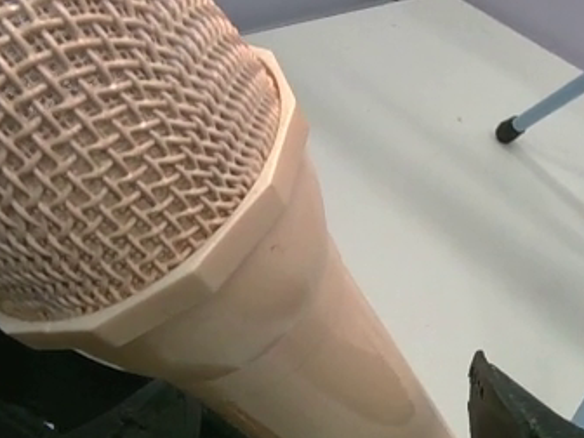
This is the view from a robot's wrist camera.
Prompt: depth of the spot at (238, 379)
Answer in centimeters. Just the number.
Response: 9.9

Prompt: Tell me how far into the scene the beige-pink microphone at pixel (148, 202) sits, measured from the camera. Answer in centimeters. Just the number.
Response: 7.8

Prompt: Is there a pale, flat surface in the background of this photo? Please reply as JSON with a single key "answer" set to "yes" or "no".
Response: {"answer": "yes"}

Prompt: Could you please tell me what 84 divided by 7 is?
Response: 84 divided by 7 is 12.

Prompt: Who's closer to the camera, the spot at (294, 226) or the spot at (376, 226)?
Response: spot at (294, 226)

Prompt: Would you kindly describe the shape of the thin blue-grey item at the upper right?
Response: It is a straight, slender rod shape.

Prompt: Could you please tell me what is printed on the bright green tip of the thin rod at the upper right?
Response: The tip of that rod is actually black rather than bright green, and no print can be seen on it.

